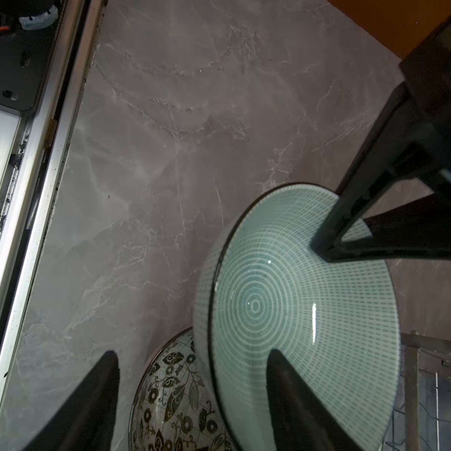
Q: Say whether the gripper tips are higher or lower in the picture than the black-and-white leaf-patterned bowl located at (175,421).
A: Higher.
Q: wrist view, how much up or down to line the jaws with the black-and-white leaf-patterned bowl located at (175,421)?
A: Down 15.4 cm.
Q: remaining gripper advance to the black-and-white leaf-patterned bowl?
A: About 6.0 cm.
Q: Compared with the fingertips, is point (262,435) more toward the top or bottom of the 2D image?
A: Bottom.
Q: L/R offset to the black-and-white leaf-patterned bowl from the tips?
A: Left 1.7 cm.
